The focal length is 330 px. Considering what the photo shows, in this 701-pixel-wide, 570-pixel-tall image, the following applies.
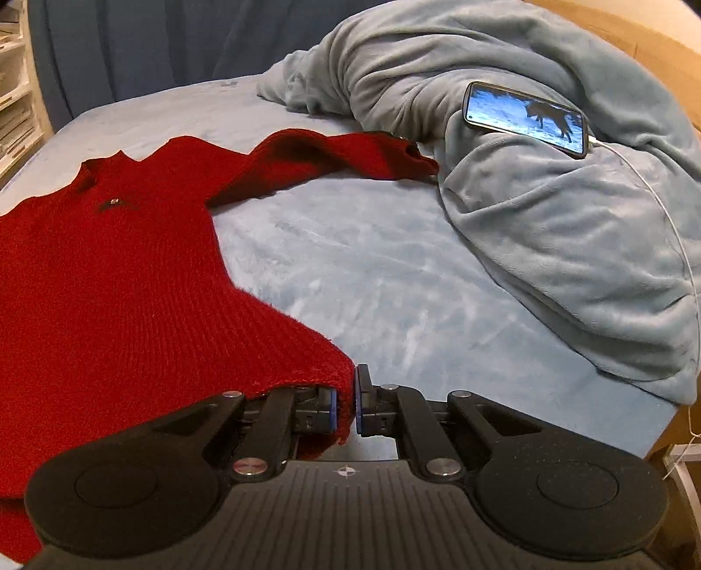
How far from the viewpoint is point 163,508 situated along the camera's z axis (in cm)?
4.1

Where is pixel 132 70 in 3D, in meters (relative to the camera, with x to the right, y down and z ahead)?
(-0.837, -0.864, 0.836)

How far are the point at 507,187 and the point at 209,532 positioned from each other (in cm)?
36.2

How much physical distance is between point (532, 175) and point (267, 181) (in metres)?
0.33

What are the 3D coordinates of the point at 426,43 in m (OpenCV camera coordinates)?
(0.123, -0.394, 0.394)

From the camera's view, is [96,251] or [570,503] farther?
[96,251]

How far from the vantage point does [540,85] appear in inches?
14.06

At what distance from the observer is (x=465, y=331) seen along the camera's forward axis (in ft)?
0.95

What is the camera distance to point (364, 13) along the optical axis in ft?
1.45

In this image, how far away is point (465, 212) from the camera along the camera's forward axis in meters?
0.38

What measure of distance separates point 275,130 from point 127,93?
35.19 inches

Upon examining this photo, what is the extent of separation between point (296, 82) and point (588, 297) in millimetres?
741

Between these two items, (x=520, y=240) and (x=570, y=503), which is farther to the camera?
(x=520, y=240)

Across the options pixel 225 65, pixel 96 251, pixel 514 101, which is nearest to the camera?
pixel 96 251

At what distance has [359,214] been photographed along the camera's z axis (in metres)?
0.41

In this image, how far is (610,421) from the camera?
8.93 inches

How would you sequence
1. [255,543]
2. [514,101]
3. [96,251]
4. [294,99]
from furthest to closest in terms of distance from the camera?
[294,99] > [514,101] > [96,251] > [255,543]

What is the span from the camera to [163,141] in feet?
1.91

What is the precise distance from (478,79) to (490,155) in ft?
0.43

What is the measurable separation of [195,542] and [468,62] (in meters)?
0.56

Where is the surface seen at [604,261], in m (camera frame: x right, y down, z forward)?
(0.246, -0.031, 0.243)

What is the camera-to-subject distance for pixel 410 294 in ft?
1.04
